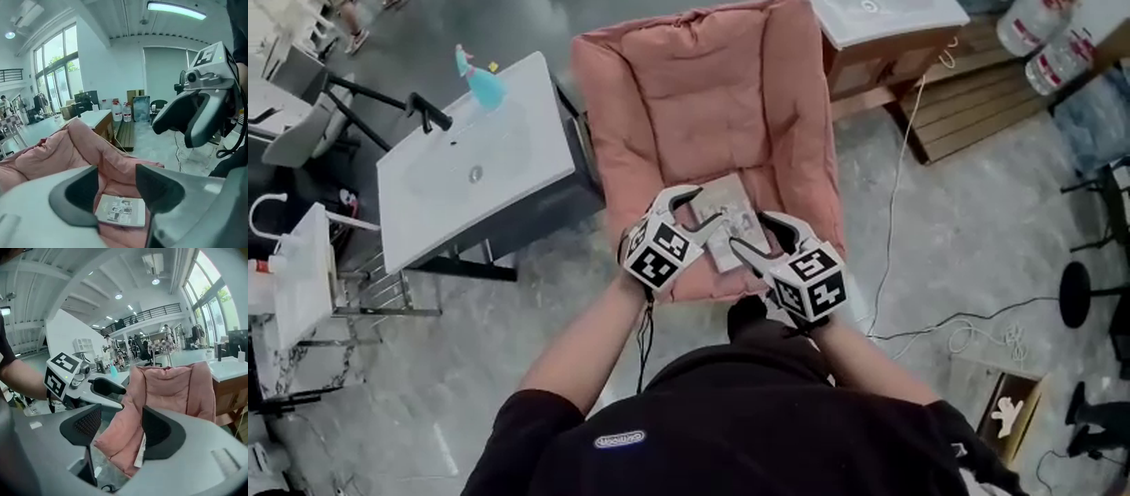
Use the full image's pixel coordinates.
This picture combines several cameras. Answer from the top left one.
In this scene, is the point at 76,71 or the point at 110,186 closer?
the point at 110,186

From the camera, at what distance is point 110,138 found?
3.582ft

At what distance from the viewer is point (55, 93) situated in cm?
320.8

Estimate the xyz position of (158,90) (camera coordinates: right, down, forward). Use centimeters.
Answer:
(122.7, -117.0, 274.4)

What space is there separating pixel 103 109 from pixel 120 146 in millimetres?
1395

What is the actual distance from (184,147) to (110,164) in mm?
1544

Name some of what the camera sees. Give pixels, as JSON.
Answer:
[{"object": "book", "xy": [122, 210]}]

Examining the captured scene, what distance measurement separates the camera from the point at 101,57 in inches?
94.60

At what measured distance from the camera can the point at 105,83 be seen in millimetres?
2756

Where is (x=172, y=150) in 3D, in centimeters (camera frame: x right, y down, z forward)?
(88.0, 48.0, 138.0)

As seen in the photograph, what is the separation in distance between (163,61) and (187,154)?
9.426 ft

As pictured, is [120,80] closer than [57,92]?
Yes

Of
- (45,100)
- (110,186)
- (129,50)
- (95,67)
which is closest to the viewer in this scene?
(110,186)

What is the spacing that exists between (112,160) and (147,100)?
2221mm

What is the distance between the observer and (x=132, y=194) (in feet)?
1.467

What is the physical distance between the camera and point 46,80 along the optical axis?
2935mm

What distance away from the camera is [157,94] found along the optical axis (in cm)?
279.4

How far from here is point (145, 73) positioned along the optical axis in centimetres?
251.4
